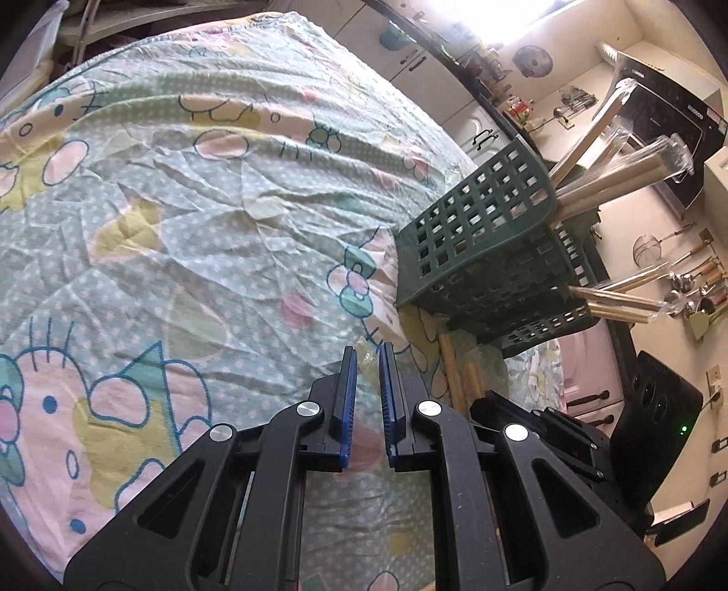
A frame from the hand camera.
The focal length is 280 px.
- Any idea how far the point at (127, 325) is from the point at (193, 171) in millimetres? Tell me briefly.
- About 85 mm apart.
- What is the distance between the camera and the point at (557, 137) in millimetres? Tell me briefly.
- 1320 mm, roughly.
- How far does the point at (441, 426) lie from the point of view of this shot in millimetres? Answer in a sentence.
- It's 70 mm away.
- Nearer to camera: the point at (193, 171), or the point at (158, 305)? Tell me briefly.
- the point at (158, 305)
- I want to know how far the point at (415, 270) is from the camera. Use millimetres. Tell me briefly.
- About 183 mm.
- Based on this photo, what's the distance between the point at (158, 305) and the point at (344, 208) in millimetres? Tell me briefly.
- ~131 mm
